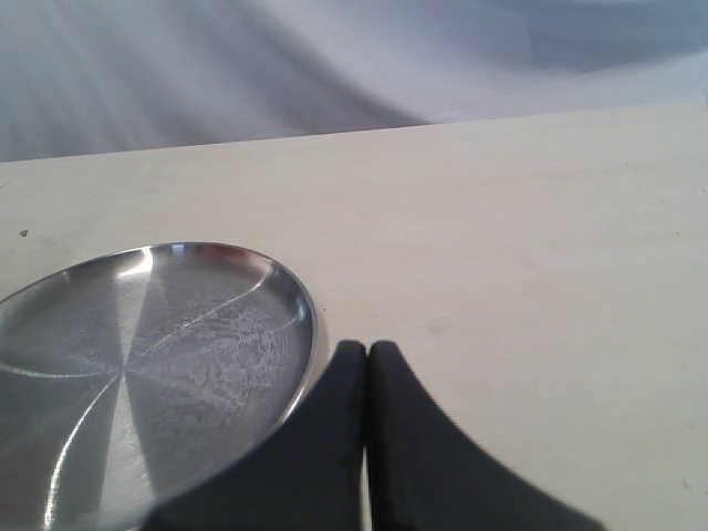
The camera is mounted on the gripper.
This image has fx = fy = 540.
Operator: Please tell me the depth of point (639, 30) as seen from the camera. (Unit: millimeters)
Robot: It's 791 mm away.
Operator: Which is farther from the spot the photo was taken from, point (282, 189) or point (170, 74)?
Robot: That would be point (170, 74).
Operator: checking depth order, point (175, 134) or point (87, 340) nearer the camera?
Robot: Going with point (87, 340).
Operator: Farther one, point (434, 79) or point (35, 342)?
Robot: Point (434, 79), by depth.
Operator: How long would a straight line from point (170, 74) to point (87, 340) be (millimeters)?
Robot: Roughly 566 mm in a straight line.
